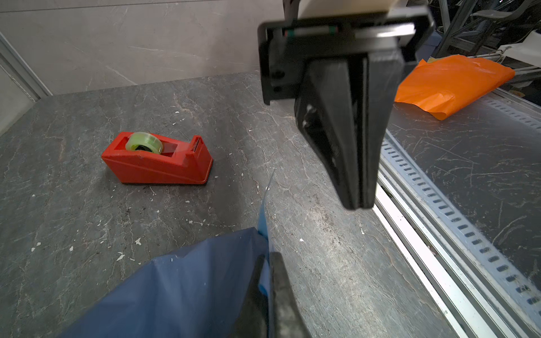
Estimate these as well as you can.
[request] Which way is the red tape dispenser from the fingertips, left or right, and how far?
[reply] 17.5 cm to the left
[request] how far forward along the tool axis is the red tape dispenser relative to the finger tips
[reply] approx. 20.4 cm
